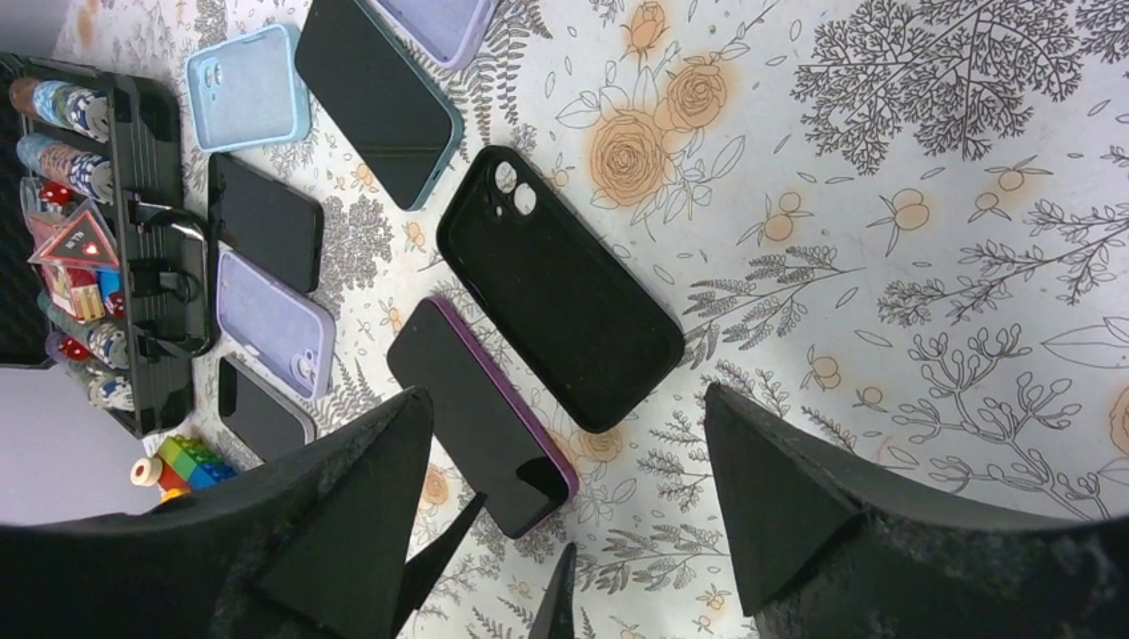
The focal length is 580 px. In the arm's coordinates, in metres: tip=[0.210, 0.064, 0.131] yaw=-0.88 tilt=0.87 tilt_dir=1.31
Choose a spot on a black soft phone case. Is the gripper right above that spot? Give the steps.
Black soft phone case: pixel (590, 332)
Going straight down, the gripper lands at: (735, 319)
Gap right in the image ≈ -0.073 m
Gap up in the image ≈ -0.013 m
Image right, in the arm's axes = (cos(yaw), sin(yaw)) = (cos(-0.88), sin(-0.88)) = (0.637, -0.771)
Image up, in the arm's axes = (-sin(yaw), cos(yaw)) = (0.771, 0.637)
Move = gap right * image right + gap up * image up = -0.073 * (0.637, -0.771) + (-0.013) * (0.771, 0.637) = (-0.057, 0.048) m
New position = tip + move = (0.210, 0.064) + (-0.057, 0.048) = (0.153, 0.112) m
Distance to move = sqrt((-0.057)^2 + 0.048^2) = 0.075 m
Lined up (within 0.02 m)? 0.075 >= 0.02, so no
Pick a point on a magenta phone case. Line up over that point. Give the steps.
Magenta phone case: pixel (401, 353)
Going straight down, the gripper lands at: (735, 319)
Gap right in the image ≈ -0.216 m
Gap up in the image ≈ -0.043 m
Image right, in the arm's axes = (cos(yaw), sin(yaw)) = (cos(-0.88), sin(-0.88)) = (0.637, -0.771)
Image up, in the arm's axes = (-sin(yaw), cos(yaw)) = (0.771, 0.637)
Move = gap right * image right + gap up * image up = -0.216 * (0.637, -0.771) + (-0.043) * (0.771, 0.637) = (-0.171, 0.139) m
New position = tip + move = (0.210, 0.064) + (-0.171, 0.139) = (0.039, 0.203) m
Distance to move = sqrt((-0.171)^2 + 0.139^2) = 0.220 m
Already lined up (within 0.02 m)? 0.220 >= 0.02, so no
